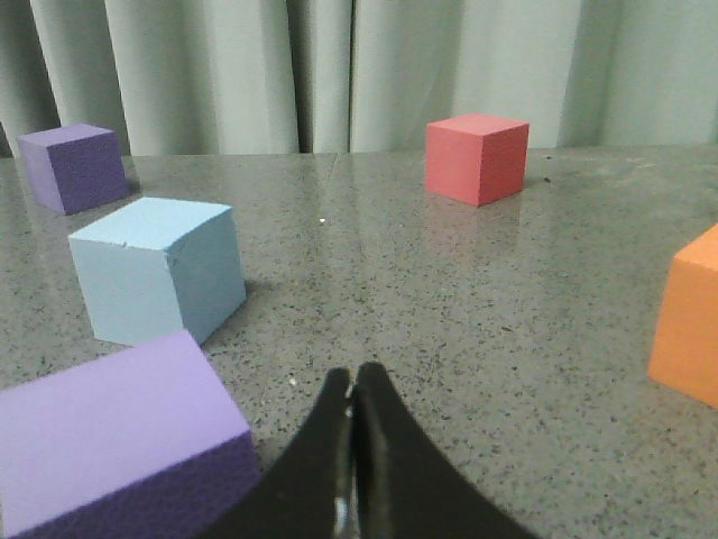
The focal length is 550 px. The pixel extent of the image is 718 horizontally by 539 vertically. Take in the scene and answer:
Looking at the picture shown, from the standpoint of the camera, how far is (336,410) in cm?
9.2

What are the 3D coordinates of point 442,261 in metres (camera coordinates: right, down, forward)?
(0.058, 0.003, 0.371)

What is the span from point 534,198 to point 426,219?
0.10 meters

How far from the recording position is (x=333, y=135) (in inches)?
24.43

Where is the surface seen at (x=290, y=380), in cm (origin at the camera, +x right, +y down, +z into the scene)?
(-3.1, 5.9, 26.5)

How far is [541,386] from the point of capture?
10.02 inches

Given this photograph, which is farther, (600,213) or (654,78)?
(654,78)

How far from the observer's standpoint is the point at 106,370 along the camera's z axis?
17.8 centimetres

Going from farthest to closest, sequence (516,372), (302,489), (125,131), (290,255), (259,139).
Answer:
(125,131), (259,139), (290,255), (516,372), (302,489)

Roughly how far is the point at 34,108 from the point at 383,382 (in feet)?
2.28

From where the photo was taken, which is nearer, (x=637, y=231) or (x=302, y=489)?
(x=302, y=489)

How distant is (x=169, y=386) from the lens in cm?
16.9

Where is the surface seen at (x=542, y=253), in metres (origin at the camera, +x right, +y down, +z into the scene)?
(0.127, -0.002, 0.376)

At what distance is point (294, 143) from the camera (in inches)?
24.95

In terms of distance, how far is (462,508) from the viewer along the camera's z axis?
2.64 inches

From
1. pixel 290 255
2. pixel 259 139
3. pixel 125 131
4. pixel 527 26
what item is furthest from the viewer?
pixel 125 131

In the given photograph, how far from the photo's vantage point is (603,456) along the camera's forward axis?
8.54 inches

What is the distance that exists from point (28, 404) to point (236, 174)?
0.42 m

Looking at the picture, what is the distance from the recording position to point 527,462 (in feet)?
0.71

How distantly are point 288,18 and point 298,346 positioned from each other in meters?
0.42

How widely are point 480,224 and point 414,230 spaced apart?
5.2 cm

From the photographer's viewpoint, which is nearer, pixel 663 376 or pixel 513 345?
pixel 663 376

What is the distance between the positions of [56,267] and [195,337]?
0.16 m
